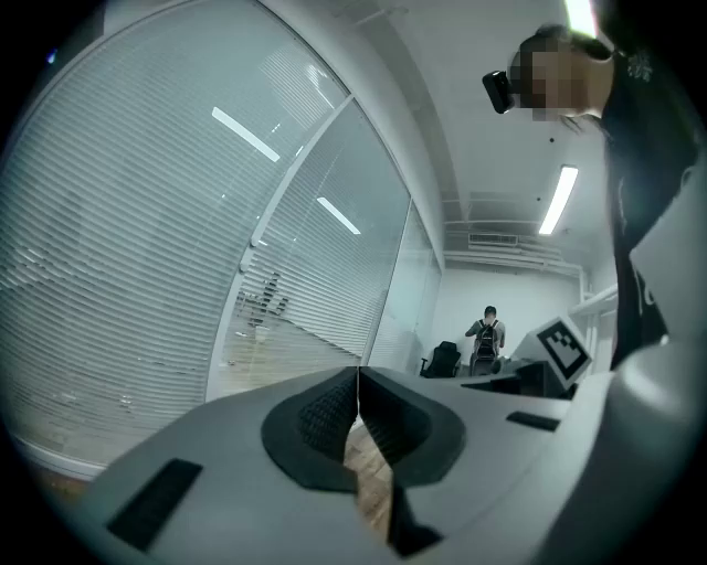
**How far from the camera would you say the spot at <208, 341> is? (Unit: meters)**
approx. 0.467 m

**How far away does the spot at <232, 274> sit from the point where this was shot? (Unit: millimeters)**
approx. 527 mm

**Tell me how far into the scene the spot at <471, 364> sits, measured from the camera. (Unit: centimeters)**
approx. 209.9 cm

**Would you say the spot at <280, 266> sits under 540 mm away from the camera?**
no

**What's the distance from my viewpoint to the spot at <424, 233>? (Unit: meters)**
approx. 2.181 m

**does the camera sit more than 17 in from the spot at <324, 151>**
yes

